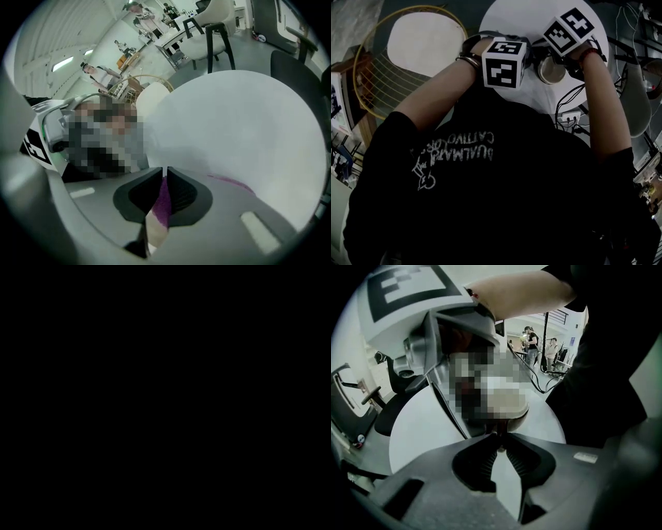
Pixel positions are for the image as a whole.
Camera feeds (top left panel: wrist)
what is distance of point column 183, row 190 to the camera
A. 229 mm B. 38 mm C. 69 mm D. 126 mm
C.
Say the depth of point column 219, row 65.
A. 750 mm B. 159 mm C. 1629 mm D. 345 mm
A.
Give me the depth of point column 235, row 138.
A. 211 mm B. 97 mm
B.
